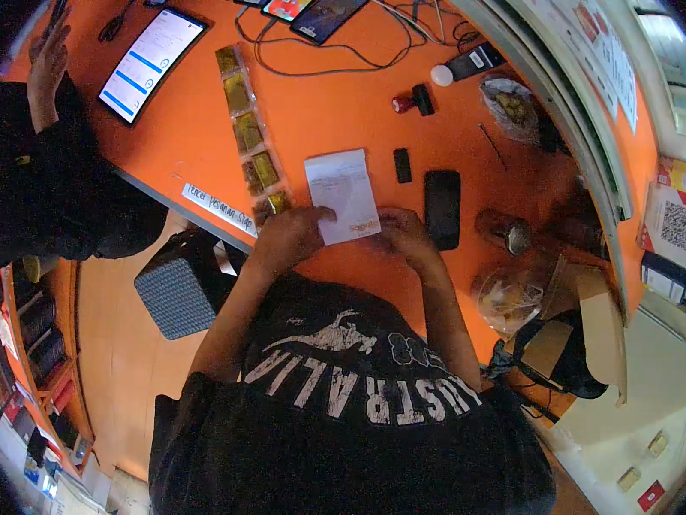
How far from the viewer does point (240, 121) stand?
38.1cm

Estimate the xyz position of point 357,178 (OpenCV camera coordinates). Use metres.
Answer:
(0.025, -0.139, 0.451)

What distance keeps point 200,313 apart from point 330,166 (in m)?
0.695

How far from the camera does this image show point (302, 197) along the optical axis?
1.500 ft

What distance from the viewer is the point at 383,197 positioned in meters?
0.479

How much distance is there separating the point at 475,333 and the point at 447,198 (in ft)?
1.318

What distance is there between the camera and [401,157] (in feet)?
1.512

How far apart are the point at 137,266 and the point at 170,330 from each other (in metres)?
0.894

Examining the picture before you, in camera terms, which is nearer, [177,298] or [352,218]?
[352,218]

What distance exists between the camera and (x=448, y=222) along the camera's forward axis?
51.4 cm

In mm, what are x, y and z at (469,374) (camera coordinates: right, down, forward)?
(228, 211, 401)

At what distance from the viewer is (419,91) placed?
16.44 inches

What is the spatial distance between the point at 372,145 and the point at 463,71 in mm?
269

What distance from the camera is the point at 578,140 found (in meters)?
0.179

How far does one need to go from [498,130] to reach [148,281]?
3.657 feet

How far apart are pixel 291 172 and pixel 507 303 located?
51.9cm

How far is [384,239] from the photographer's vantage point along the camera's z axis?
0.463 meters

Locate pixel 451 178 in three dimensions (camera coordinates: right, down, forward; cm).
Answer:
(21.9, -16.2, 48.7)

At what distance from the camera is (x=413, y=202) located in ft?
1.617
